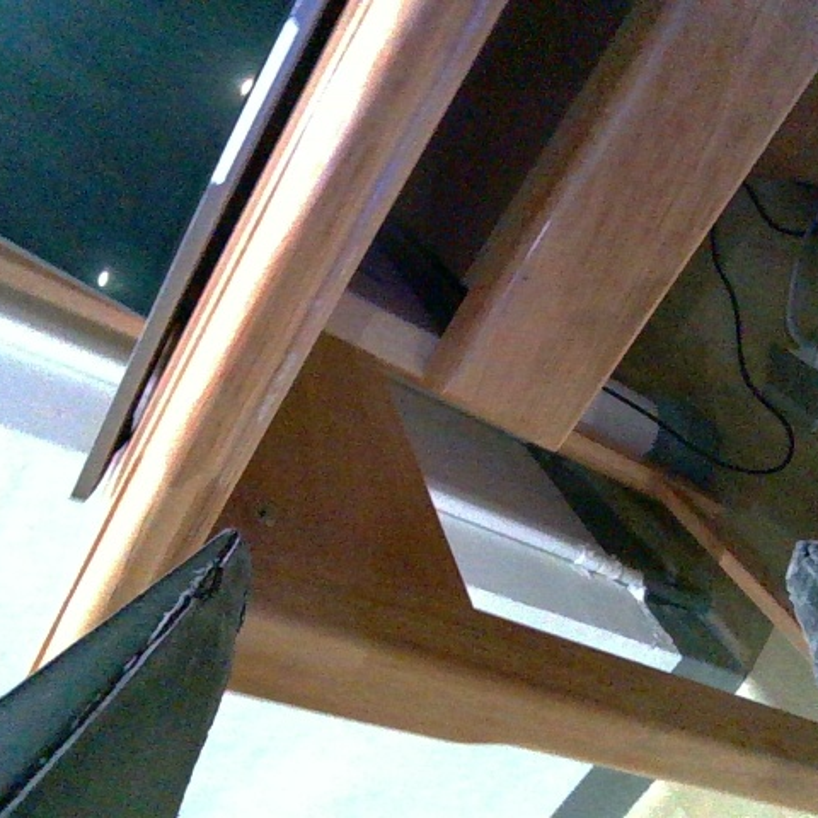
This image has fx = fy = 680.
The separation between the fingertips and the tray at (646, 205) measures 11.4 cm.
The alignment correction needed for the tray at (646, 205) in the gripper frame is 4.0 cm to the right and 2.9 cm up.
